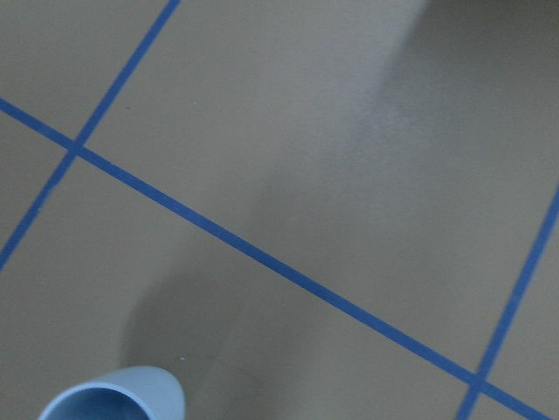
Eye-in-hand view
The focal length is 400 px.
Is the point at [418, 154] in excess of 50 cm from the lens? no
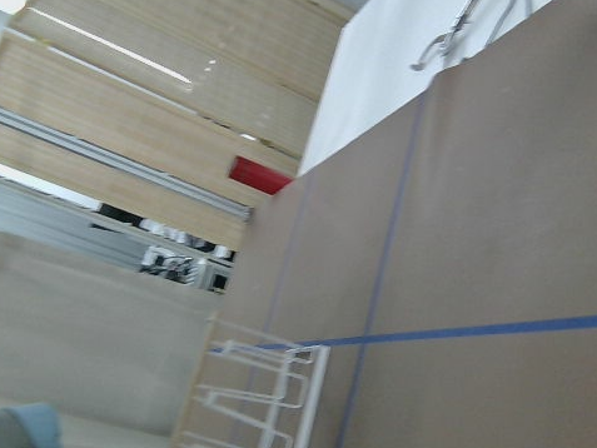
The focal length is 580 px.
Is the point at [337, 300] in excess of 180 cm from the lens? no
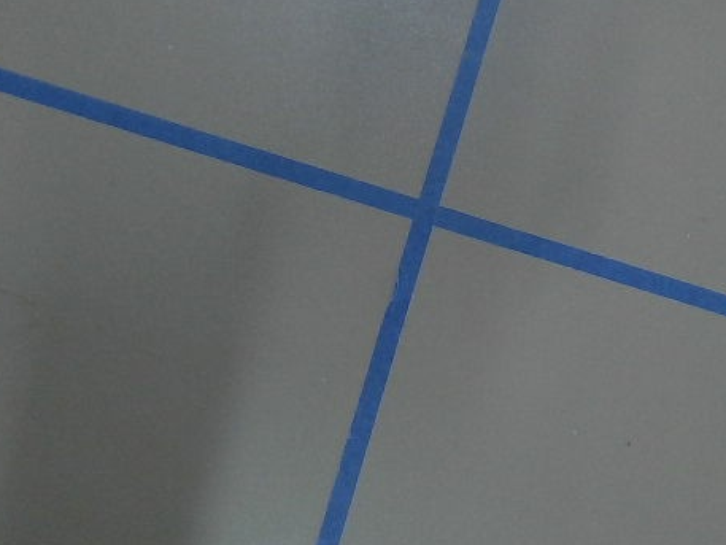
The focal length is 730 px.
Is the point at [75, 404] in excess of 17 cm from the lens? yes
